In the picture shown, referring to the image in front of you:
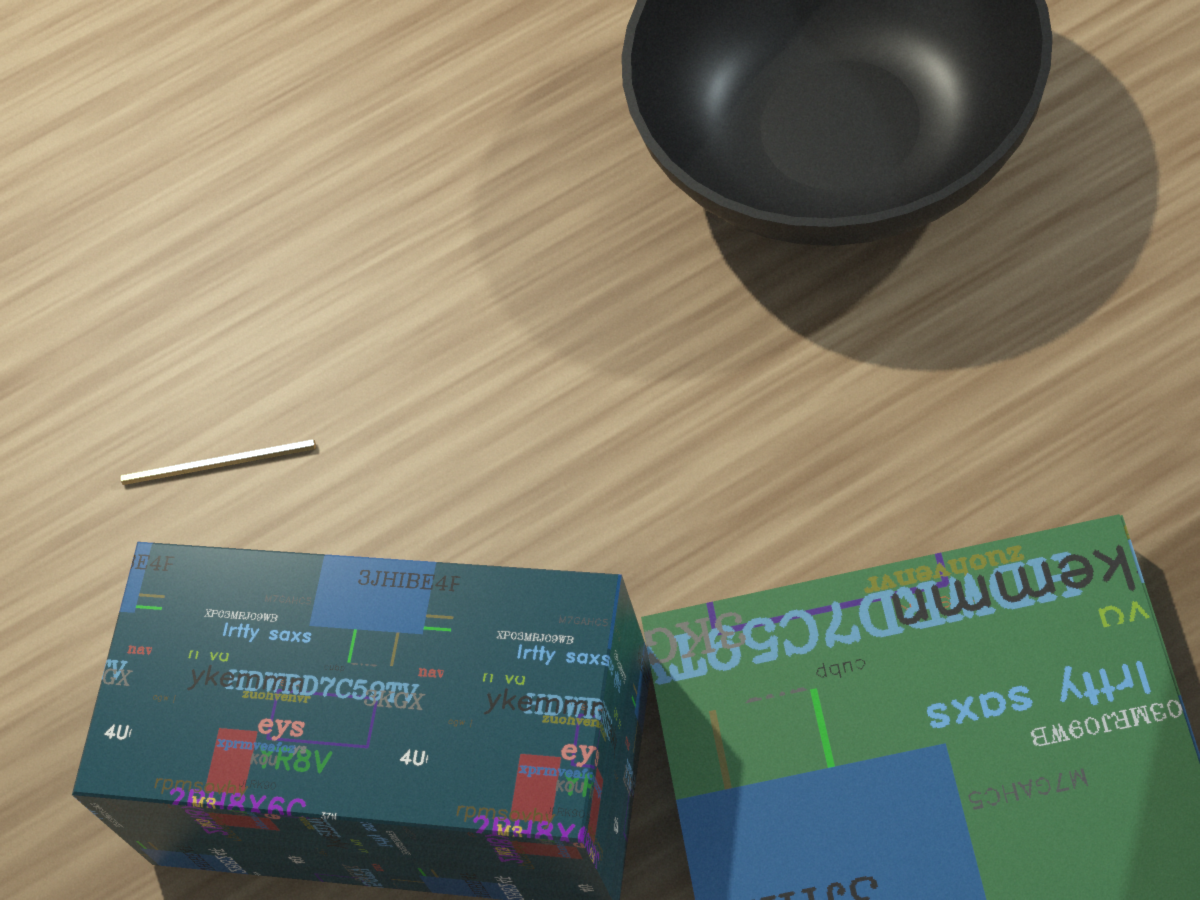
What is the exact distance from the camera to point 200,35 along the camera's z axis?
75.3cm

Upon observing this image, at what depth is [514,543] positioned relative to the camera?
641mm

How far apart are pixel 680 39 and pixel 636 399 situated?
125mm

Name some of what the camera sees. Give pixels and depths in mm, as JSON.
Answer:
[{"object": "bowl", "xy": [834, 106], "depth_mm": 693}]

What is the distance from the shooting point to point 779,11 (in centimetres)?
70.5

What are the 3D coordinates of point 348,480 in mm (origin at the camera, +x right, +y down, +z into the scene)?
(-79, 10, 660)

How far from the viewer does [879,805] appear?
1.867 feet

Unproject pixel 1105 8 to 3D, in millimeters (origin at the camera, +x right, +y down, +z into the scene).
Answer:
(168, -147, 700)

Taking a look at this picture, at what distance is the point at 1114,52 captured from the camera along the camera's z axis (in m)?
0.691

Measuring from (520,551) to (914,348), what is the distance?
5.39 inches

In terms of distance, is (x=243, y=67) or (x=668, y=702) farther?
(x=243, y=67)

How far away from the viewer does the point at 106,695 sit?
1.852 feet

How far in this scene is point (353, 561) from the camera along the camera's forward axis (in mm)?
572

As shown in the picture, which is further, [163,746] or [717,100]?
[717,100]

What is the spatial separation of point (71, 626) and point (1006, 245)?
31.4 centimetres

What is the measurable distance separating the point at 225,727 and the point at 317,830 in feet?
0.119

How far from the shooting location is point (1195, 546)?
1.994 ft
